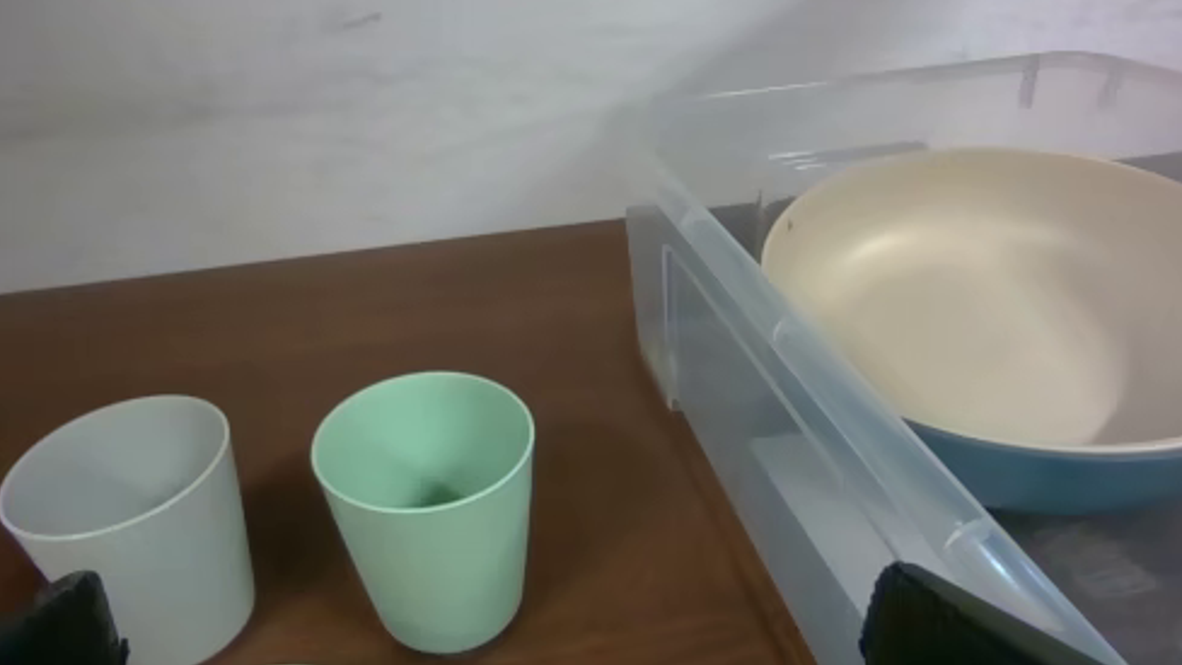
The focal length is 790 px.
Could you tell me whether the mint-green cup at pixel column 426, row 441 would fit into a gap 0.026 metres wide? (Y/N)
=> N.
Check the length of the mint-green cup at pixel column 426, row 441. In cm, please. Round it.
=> Approximately 10 centimetres.
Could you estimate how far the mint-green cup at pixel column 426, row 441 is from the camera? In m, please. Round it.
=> Approximately 0.31 metres.
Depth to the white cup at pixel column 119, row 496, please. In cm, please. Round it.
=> Approximately 31 centimetres.
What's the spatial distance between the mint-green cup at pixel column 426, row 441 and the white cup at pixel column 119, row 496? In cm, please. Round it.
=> Approximately 12 centimetres.
